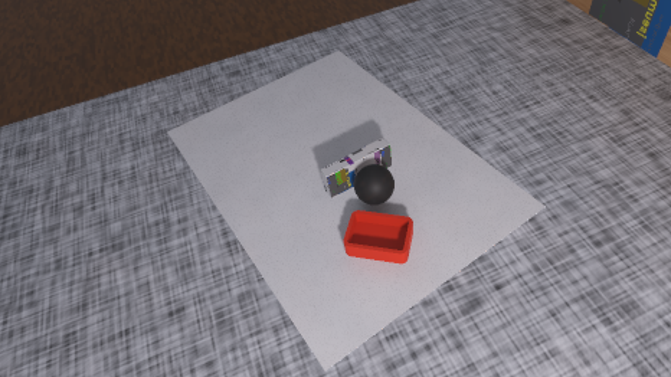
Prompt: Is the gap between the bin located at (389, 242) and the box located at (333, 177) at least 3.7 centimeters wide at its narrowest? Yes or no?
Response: yes

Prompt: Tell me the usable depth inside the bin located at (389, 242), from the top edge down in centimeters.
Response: 1.9

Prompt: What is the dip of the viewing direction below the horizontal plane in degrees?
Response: 49

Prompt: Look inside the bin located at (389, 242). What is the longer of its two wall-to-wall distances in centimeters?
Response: 7.3

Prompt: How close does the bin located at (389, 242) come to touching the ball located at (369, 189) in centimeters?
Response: 1.5

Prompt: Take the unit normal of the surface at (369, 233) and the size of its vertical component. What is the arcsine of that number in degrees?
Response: 90

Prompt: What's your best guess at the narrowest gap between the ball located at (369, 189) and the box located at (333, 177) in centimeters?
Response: 0.8

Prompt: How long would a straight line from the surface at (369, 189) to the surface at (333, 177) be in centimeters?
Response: 5.9

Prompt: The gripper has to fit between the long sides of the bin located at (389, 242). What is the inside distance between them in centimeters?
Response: 4.8

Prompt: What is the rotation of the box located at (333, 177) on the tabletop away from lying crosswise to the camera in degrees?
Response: 30

